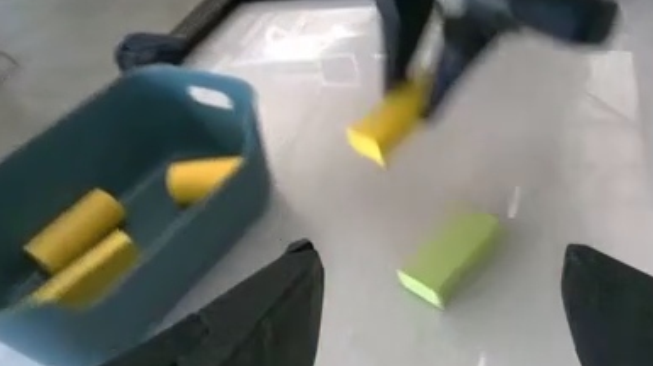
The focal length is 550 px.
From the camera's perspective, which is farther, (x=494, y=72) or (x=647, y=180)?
(x=494, y=72)

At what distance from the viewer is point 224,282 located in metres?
0.359

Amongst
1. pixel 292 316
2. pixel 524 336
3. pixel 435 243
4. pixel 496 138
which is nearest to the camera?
pixel 292 316

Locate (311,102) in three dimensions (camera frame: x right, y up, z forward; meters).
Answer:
(-0.012, 0.071, 0.491)

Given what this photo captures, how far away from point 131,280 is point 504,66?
1.067 feet

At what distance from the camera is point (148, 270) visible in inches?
12.93

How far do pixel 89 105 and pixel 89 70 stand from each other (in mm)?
2718

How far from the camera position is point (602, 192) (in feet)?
1.062

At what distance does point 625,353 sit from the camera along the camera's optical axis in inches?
3.07

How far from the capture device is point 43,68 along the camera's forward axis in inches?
120.69

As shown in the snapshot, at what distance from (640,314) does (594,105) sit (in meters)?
0.354

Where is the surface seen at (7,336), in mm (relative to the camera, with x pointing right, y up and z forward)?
(-159, -77, 299)

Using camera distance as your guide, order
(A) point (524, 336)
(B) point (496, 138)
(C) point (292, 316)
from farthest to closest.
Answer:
(B) point (496, 138), (A) point (524, 336), (C) point (292, 316)

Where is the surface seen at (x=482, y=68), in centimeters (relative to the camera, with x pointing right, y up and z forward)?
(13.4, 9.8, 45.5)

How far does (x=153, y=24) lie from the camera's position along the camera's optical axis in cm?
312.7

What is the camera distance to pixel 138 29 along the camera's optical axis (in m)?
3.135

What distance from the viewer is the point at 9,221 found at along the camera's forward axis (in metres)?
0.401

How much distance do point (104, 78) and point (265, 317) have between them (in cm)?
293.5

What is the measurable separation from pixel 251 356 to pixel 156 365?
11mm

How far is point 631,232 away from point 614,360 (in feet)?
0.821

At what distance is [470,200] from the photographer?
350 mm

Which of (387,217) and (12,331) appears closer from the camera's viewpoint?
(12,331)

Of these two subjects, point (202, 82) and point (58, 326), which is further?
point (202, 82)
